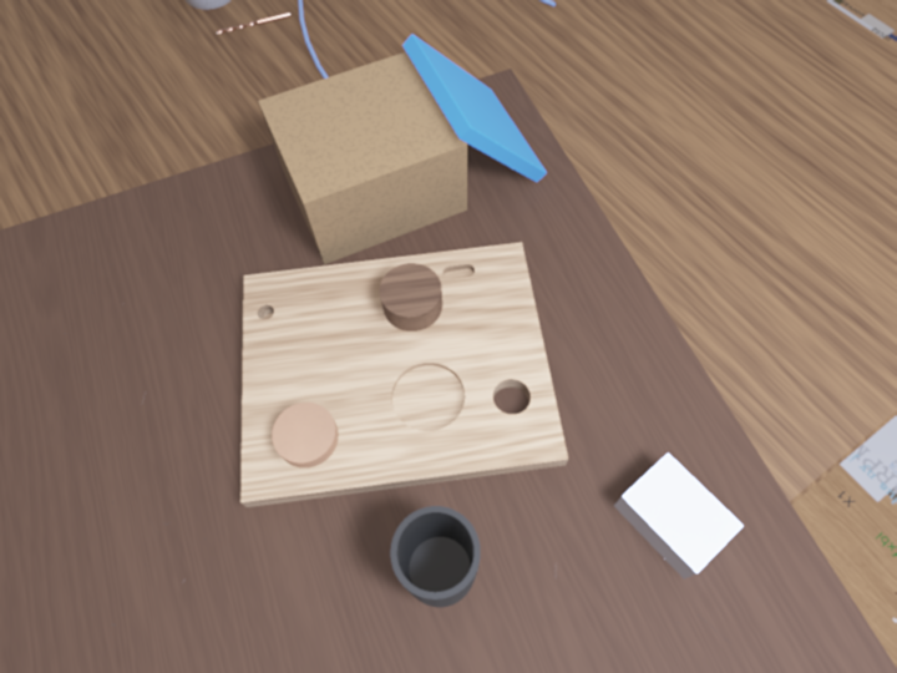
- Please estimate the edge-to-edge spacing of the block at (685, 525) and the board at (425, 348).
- 3.0 cm.
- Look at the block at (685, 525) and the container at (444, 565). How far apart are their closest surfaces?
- 7.2 cm.
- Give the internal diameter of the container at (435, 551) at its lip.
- 3.1 cm.
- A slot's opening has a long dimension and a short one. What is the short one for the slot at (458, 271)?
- 0.8 cm.
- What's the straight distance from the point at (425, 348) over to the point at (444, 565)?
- 11.0 cm.
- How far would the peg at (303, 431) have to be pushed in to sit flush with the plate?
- 0.9 cm.
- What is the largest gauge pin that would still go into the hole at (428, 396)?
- 3.8 cm.
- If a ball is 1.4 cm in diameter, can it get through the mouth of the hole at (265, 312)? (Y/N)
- N.
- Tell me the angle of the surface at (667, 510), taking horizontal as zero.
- 0°.
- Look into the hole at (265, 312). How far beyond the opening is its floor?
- 1.0 cm.
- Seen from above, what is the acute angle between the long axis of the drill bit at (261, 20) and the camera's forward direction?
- 74°.
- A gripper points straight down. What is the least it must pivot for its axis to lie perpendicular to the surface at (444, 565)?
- 0°.
